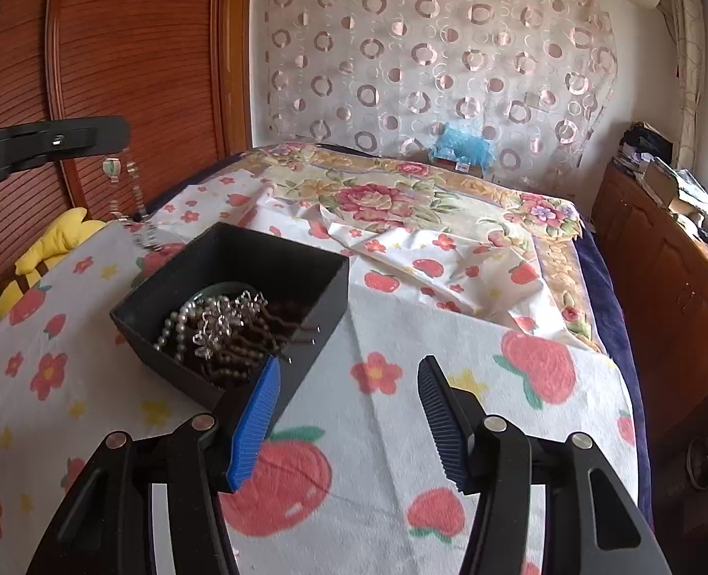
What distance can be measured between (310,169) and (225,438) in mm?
1239

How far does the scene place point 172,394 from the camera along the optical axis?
18.7 centimetres

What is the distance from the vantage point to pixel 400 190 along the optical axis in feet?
3.609

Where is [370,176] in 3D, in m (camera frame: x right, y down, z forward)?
(0.068, -0.441, 1.176)

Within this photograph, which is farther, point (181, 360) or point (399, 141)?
point (399, 141)

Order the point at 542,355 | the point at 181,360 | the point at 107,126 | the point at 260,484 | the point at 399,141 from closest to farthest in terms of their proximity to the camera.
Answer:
the point at 107,126
the point at 260,484
the point at 181,360
the point at 542,355
the point at 399,141

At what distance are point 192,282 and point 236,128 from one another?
7.013ft

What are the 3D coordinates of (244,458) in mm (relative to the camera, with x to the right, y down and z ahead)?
(-30, 47, 73)

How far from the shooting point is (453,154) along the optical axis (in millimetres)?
1697

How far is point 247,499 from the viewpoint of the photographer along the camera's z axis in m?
0.141

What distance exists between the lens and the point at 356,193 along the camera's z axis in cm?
106.4

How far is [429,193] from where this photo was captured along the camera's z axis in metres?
1.086

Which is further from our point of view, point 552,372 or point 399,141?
point 399,141

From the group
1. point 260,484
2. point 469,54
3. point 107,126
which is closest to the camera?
point 107,126

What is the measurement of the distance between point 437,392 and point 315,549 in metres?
0.122

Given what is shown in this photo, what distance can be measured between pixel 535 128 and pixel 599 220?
28.00 inches

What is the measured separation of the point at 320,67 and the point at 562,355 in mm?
2105

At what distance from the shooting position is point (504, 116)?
1.517 meters

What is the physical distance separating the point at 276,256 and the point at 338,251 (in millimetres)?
542

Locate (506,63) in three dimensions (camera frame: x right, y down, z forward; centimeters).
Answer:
(89.8, -130.6, 128.9)

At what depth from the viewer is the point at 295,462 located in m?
0.163

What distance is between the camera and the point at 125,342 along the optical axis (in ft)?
0.703

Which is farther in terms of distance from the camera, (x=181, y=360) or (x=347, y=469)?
(x=181, y=360)
